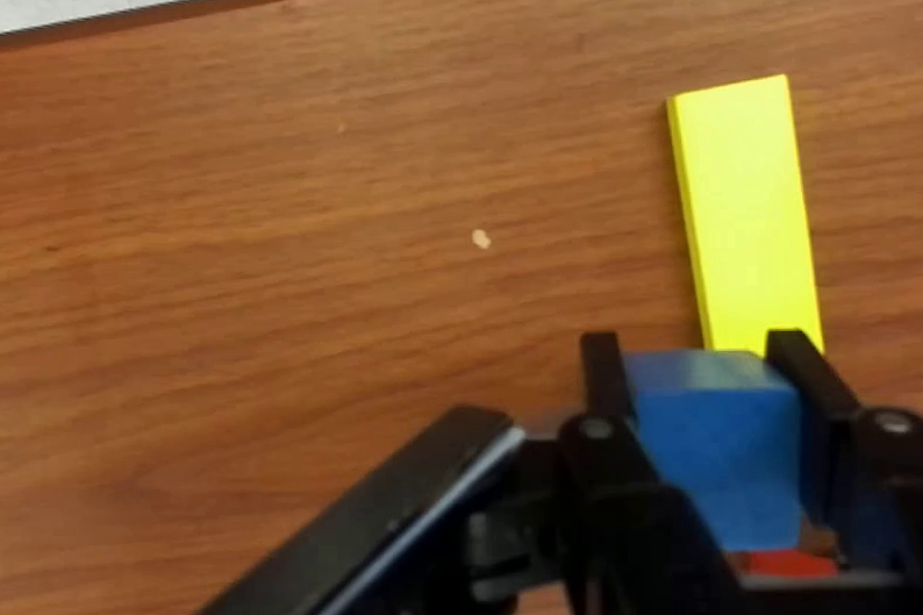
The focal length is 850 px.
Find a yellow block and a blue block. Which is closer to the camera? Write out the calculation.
Yellow block: at (732, 118), depth ~ 22.9 cm
Blue block: at (717, 406), depth ~ 14.9 cm
Depths: 14.9 < 22.9
Answer: blue block
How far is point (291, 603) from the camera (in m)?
0.090
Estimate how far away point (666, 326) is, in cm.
24.9
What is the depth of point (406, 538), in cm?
10.0
